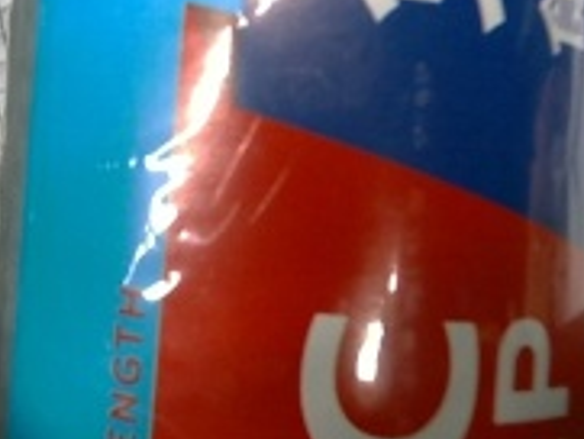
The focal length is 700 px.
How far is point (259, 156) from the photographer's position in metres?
0.055

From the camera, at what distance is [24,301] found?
0.059m

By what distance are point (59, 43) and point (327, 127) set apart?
0.024 metres

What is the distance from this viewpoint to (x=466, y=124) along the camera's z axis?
5.8 cm

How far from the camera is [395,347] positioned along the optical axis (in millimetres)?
57

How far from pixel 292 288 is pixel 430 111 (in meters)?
0.018

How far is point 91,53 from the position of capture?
0.056 m

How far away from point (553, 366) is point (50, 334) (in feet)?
0.141

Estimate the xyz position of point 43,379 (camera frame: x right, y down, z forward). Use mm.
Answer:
(-21, 14, 58)

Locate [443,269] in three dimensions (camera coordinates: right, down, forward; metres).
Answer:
(0.012, 0.004, 0.058)

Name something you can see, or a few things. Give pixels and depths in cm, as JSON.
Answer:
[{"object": "can", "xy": [308, 195], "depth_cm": 5.5}]

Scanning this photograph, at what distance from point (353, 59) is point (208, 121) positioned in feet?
0.040

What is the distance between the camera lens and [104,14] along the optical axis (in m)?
0.055

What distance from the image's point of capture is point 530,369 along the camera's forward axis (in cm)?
6.3

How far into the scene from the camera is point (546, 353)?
0.210 feet
